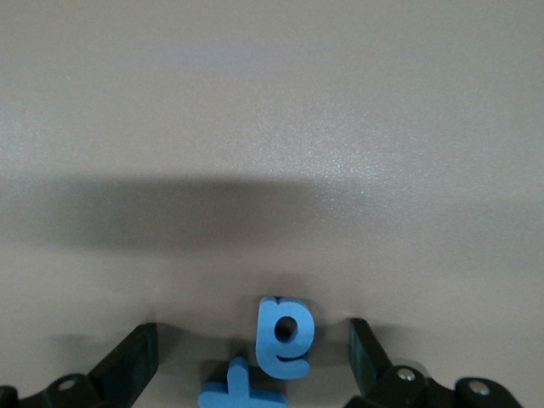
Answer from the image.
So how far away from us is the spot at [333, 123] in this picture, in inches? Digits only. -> 5.4
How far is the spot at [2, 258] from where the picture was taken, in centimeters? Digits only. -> 13.8
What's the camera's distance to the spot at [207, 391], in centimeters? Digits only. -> 13.5
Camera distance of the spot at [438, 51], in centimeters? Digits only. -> 13.5
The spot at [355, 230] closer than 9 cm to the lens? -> no
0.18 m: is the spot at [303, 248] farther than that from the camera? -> no
